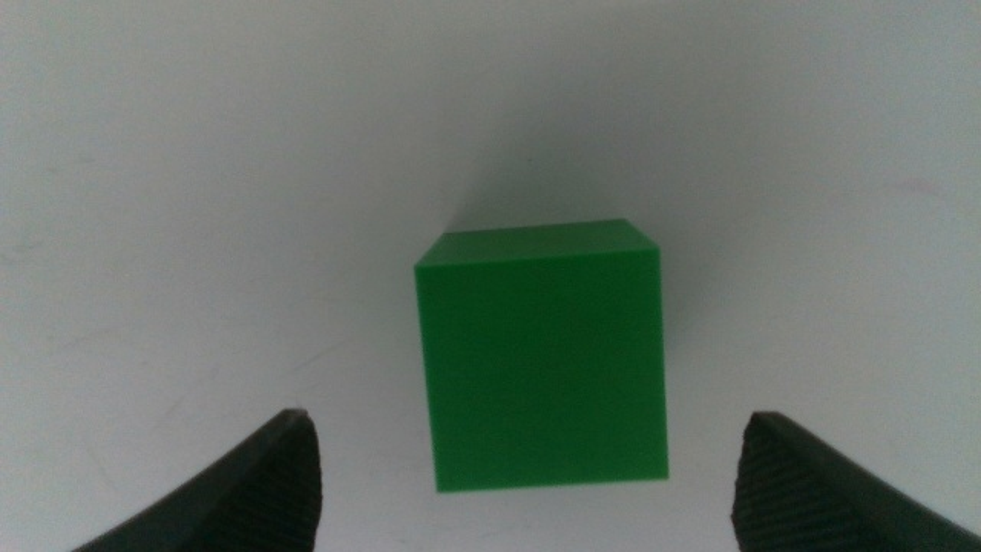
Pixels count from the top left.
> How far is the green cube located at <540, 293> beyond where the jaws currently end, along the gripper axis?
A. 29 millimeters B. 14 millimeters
A. 29 millimeters
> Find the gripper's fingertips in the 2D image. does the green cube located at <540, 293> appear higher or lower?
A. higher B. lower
A. higher
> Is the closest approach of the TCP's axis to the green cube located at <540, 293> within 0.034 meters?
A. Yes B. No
A. Yes
